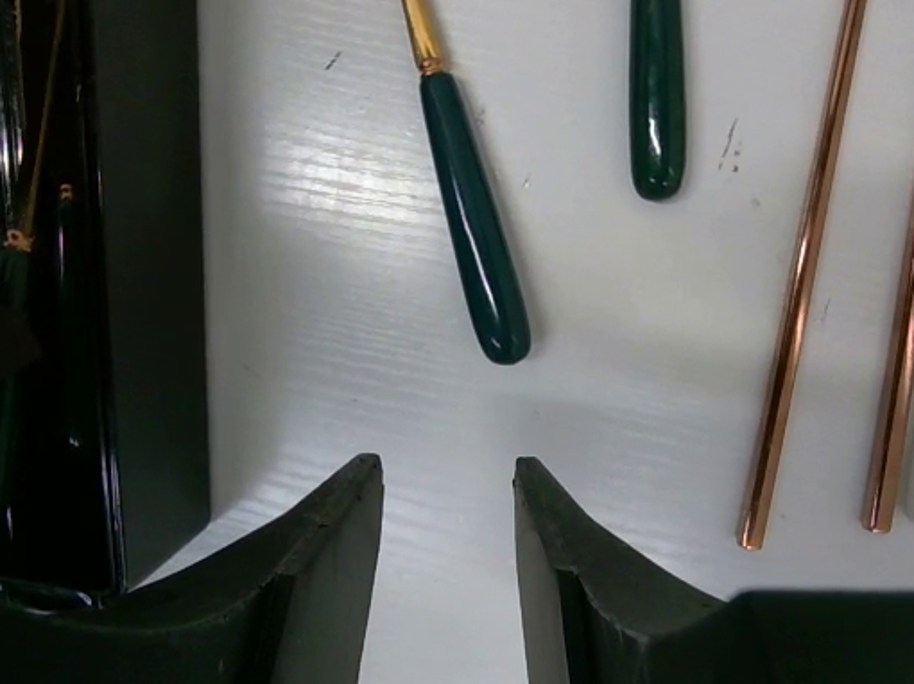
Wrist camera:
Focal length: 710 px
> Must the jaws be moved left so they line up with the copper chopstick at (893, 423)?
No.
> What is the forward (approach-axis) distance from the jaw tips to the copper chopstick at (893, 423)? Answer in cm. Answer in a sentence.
For the fingertips to be even with the copper chopstick at (893, 423), the arm must advance 3.9 centimeters.
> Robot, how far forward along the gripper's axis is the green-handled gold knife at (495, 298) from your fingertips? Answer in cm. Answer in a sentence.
The approach-axis offset between the TCP and the green-handled gold knife at (495, 298) is 6.6 centimeters.
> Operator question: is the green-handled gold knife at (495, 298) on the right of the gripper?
Yes.
